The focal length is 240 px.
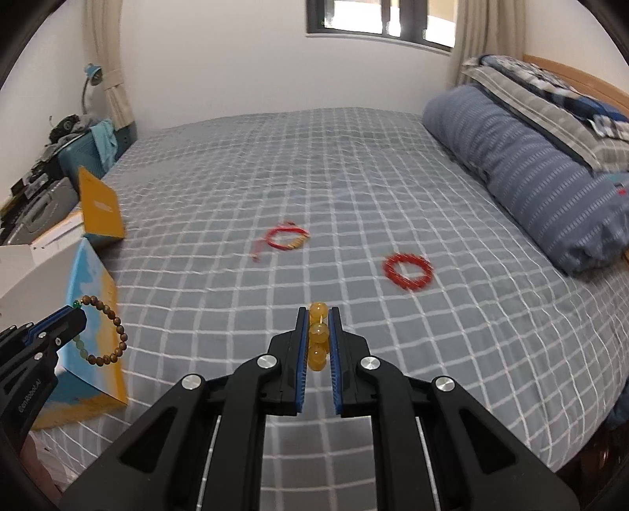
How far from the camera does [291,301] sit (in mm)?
313

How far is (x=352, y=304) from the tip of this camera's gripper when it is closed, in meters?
0.188

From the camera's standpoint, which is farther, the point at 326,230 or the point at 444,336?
the point at 326,230

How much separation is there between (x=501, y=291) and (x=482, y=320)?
77 mm

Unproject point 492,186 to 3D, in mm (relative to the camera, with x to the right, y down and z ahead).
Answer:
(481, -195, 534)

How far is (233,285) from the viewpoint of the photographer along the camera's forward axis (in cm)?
33.2

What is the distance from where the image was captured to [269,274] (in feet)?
1.153

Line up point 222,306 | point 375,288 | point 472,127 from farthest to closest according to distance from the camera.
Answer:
point 472,127 → point 375,288 → point 222,306

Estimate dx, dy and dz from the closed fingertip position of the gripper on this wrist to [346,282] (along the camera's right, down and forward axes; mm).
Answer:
(36, 1, 209)

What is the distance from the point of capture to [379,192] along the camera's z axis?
1.781ft

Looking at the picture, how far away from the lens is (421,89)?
34.99 inches

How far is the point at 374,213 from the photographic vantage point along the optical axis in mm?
476

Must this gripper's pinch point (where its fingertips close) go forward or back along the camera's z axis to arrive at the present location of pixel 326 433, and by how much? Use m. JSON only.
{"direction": "forward", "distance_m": 0.064}

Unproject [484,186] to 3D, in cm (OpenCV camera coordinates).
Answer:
(50.4, -21.6, 60.1)

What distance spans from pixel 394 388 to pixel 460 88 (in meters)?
1.024

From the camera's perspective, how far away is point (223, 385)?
6.6 cm

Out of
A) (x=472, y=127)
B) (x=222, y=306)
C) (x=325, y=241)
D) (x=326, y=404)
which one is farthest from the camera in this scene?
(x=472, y=127)

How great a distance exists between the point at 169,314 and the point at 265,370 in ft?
0.981

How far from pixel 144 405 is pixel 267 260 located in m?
0.282

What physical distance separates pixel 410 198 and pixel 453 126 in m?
0.420

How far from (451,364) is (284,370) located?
0.838 feet

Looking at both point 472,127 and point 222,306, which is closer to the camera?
point 222,306

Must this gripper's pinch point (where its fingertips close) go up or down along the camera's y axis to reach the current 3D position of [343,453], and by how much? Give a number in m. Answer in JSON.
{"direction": "down", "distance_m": 0.155}

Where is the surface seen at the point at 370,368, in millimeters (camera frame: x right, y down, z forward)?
(16, 36, 70)

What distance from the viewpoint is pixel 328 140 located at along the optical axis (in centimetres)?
79.4

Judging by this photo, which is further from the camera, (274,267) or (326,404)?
(274,267)

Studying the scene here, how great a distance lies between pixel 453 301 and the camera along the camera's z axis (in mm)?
306
